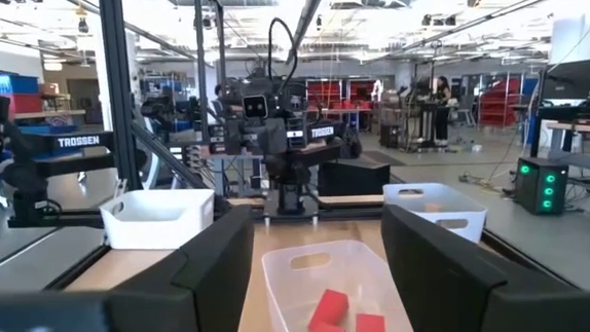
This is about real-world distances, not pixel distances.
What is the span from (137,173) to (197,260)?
757mm

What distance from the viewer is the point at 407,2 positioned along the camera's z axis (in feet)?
16.124

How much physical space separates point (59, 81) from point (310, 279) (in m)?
5.750

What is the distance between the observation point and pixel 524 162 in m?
3.668

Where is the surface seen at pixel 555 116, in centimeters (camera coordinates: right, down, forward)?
(276.7, -52.4, 349.8)

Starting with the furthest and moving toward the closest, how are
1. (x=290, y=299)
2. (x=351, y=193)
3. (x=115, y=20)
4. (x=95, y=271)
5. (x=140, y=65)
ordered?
(x=140, y=65) → (x=351, y=193) → (x=115, y=20) → (x=95, y=271) → (x=290, y=299)

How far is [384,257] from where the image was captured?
1.911ft

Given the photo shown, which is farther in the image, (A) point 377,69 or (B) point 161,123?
(A) point 377,69

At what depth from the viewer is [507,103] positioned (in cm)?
520.6

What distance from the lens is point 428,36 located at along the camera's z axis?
17.302 ft

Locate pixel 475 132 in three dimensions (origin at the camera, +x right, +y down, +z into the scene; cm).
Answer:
(296.8, -55.8, 544.7)

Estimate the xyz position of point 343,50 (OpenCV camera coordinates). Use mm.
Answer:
(786, -1857, 5359)

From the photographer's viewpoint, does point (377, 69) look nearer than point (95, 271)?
No

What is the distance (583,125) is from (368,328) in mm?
4043

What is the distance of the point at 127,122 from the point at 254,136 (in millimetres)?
313

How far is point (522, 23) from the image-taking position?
16.366 ft

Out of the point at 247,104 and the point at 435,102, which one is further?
the point at 435,102

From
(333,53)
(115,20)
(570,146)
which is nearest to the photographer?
(115,20)

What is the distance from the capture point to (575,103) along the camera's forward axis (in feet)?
11.152

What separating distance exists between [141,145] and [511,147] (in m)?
5.855

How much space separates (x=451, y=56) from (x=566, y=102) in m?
2.215

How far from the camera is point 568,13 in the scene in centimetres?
441.8

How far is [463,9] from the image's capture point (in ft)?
16.593
